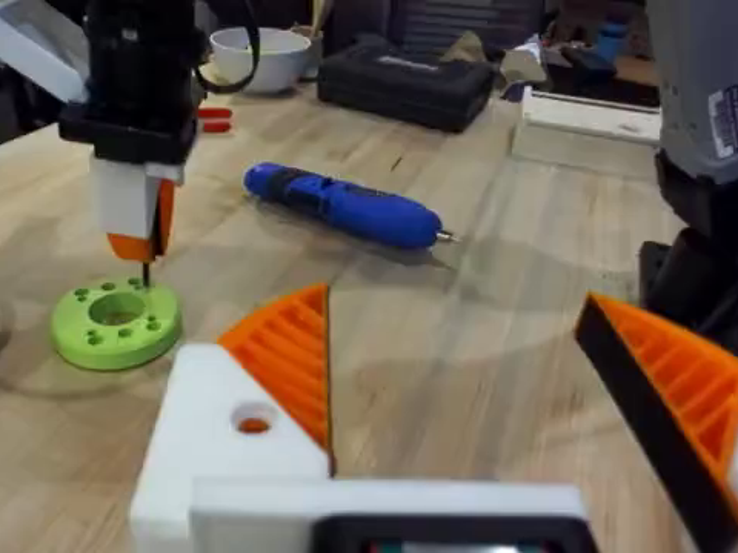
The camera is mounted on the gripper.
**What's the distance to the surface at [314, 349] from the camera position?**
162 millimetres

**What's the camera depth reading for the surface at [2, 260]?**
450 millimetres

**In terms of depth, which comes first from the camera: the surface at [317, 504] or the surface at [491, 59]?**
the surface at [317, 504]

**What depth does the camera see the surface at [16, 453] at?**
306 millimetres

